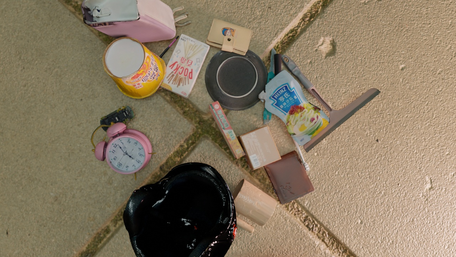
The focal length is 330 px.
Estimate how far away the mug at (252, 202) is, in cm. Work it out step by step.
Edges: (233, 190), (271, 215)
Actual size ≈ 12.2 cm
Apparent size = sqrt((271 - 233)^2 + (215 - 190)^2) = 45 px
Depth = focal length * actual size / apparent size = 330 * 12.2 / 45 = 89.5 cm
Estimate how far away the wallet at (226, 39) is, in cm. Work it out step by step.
Edges: (209, 31), (249, 44)
Actual size ≈ 11.6 cm
Apparent size = sqrt((249 - 209)^2 + (44 - 31)^2) = 42 px
Depth = focal length * actual size / apparent size = 330 * 11.6 / 42 = 91.1 cm
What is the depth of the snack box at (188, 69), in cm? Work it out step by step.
Edges: (195, 39), (172, 92)
Actual size ≈ 15.8 cm
Apparent size = sqrt((195 - 172)^2 + (92 - 39)^2) = 58 px
Depth = focal length * actual size / apparent size = 330 * 15.8 / 58 = 89.9 cm
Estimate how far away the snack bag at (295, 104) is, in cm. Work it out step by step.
Edges: (269, 81), (315, 135)
Actual size ≈ 19.0 cm
Apparent size = sqrt((315 - 269)^2 + (135 - 81)^2) = 71 px
Depth = focal length * actual size / apparent size = 330 * 19.0 / 71 = 88.3 cm
